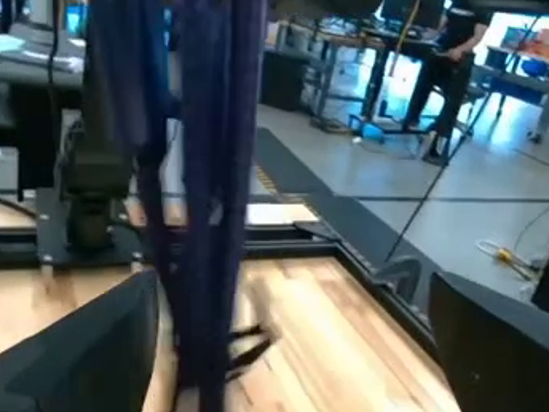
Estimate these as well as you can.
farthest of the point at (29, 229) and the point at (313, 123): The point at (313, 123)
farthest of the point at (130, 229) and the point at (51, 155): The point at (51, 155)
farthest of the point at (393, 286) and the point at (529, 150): The point at (529, 150)
